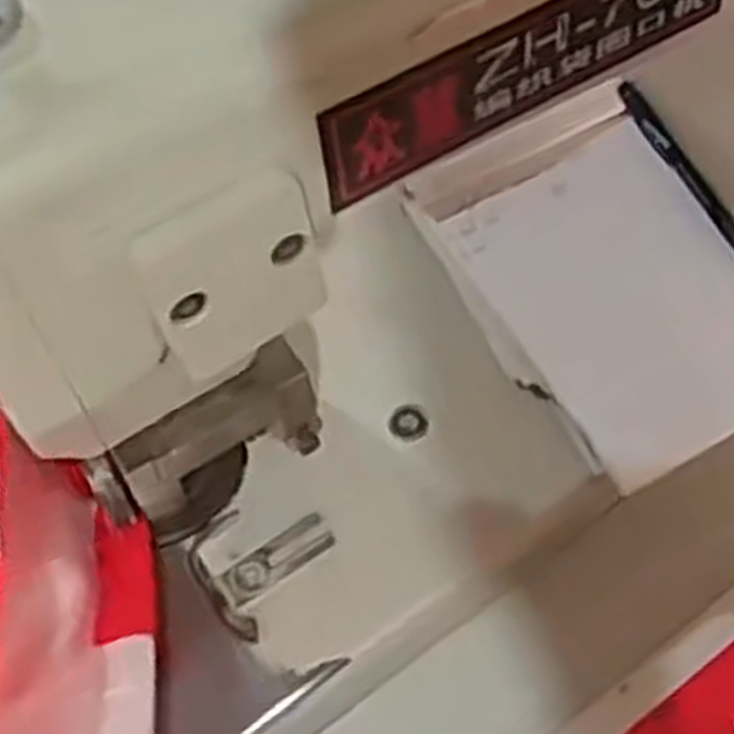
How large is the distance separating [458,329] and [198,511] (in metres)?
0.14

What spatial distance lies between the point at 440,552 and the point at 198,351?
16.8 cm

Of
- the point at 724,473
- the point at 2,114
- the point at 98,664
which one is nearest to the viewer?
the point at 2,114

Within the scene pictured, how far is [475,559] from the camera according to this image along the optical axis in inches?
18.61

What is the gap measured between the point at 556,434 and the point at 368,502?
8.5cm

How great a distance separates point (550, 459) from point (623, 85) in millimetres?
205

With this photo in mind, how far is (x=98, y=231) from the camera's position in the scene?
0.30 m

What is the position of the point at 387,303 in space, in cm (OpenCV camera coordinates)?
(1.1, -3.1, 53.4)

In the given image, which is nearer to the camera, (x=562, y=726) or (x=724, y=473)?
(x=562, y=726)

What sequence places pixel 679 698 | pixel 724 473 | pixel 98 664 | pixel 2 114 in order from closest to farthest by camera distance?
pixel 2 114, pixel 98 664, pixel 679 698, pixel 724 473

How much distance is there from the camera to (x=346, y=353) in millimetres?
524

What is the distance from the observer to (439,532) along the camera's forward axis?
47.5 centimetres

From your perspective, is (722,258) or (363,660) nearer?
(363,660)

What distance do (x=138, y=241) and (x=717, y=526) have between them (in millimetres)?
510

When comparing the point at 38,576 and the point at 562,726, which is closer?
the point at 38,576

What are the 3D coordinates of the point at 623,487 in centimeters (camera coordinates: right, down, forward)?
(10.9, 5.0, 47.6)

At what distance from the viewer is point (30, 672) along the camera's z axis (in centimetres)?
41.9

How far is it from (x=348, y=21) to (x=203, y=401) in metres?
0.17

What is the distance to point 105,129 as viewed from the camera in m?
0.29

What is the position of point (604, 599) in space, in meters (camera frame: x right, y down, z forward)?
(0.161, 0.154, 0.767)

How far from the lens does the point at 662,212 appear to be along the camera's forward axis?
53.5 centimetres

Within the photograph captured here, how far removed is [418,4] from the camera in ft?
1.03

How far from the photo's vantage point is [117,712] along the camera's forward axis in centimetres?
41.3
